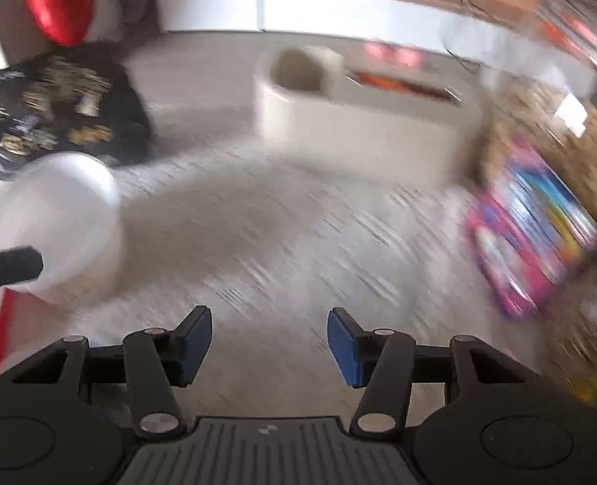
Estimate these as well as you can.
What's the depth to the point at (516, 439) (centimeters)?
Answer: 5.0
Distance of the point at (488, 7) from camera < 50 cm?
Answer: no
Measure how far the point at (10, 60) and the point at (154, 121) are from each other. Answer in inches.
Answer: 46.8
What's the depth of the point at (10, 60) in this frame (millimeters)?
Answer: 973
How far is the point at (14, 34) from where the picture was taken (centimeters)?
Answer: 93.4
